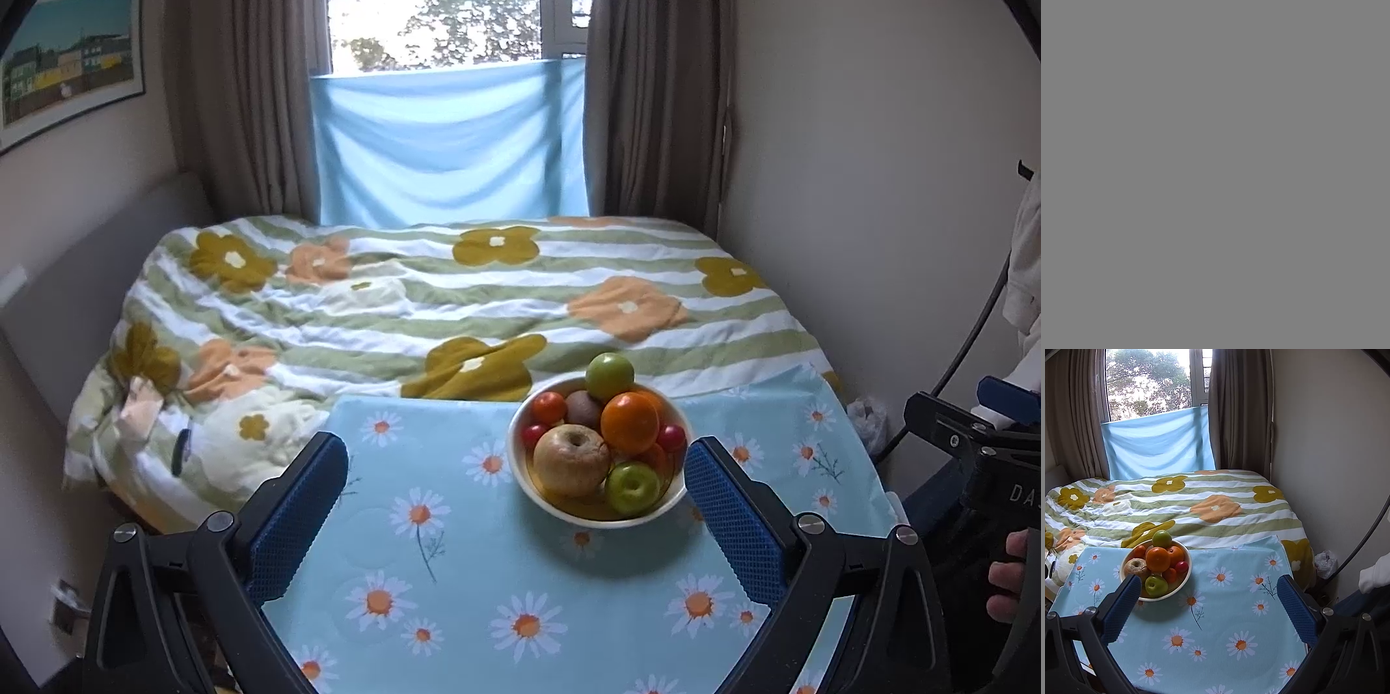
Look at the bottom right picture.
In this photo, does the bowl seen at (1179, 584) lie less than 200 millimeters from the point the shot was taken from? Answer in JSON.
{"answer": false}
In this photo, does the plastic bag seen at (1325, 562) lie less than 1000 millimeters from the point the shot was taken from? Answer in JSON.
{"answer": true}
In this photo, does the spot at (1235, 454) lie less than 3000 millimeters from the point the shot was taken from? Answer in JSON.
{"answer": true}
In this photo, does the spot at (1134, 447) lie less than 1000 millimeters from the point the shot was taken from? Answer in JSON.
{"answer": false}
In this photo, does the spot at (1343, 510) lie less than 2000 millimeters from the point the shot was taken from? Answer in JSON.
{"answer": true}
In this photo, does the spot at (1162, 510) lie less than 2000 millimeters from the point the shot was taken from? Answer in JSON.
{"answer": true}
